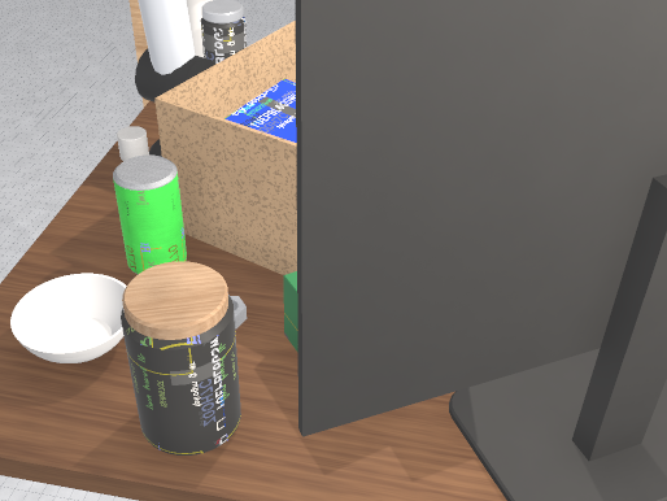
Q: Tell me how much more distant the bowl at x=70, y=318 is than the monitor at x=565, y=169.
A: It's 31.5cm farther away.
Q: Is it the jar at x=182, y=357 or the cylinder at x=133, y=142 that's closer to the camera?
A: It's the jar.
Q: Roughly how far is the spot at pixel x=607, y=466 from the bowl at x=70, y=318 in the actual scene?
A: 53.3cm
